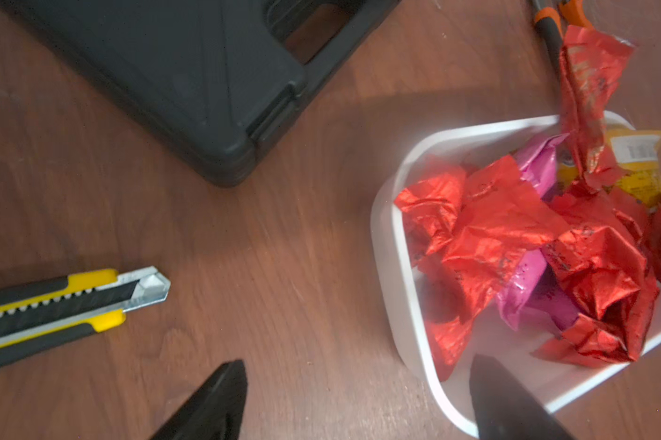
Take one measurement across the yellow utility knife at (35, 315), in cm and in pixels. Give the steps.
Physical span: about 3.2 cm
Edge pixels: (24, 285), (47, 348)
Span in the image = sqrt((47 - 24)^2 + (348 - 285)^2) = 67 px
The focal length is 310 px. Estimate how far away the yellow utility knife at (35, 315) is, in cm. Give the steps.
Depth = focal length * physical span / span in the image = 310 * 3.2 / 67 = 14.8 cm
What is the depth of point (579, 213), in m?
0.194
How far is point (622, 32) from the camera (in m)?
0.397
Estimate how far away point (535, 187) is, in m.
0.199
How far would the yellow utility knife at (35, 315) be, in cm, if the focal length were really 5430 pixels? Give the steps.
Depth = focal length * physical span / span in the image = 5430 * 3.2 / 67 = 259.3 cm
